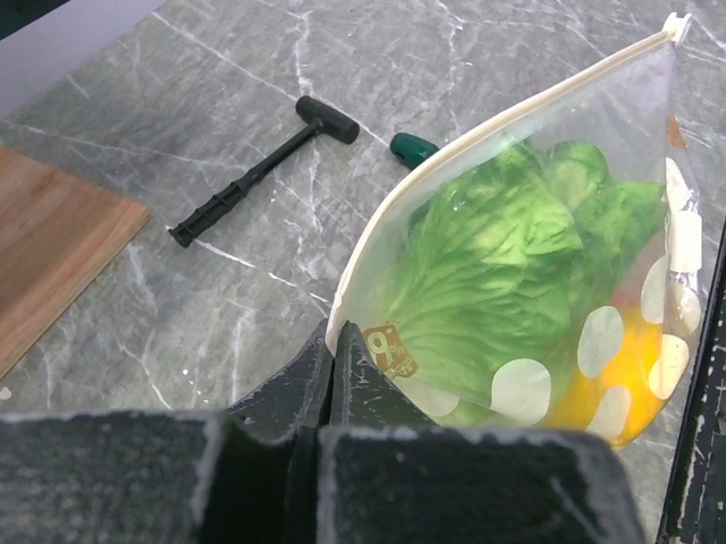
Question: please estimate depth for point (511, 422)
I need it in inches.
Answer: 7.1

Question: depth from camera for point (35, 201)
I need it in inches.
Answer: 17.7

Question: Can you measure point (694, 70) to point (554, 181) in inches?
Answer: 19.5

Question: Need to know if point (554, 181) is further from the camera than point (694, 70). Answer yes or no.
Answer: No

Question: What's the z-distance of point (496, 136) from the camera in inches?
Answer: 6.0

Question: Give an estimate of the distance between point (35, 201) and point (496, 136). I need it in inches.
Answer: 18.0

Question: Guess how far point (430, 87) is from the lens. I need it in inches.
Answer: 20.9

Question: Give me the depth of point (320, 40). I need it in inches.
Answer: 23.3

